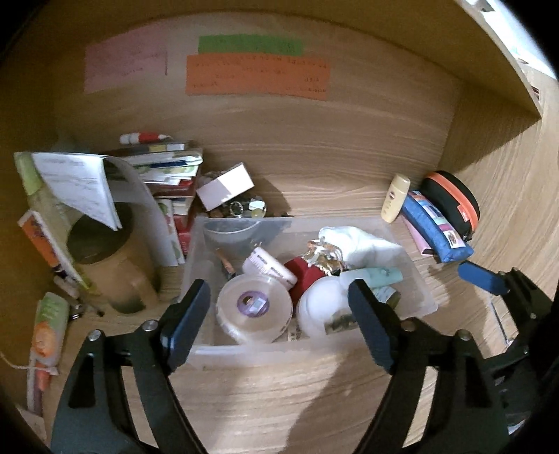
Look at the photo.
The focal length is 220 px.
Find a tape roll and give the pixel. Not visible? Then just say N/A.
(254, 307)
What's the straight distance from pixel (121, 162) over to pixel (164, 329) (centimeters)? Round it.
14 centimeters.
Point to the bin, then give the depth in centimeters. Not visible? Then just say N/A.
(423, 297), 19 centimeters
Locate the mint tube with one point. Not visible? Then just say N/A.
(376, 276)
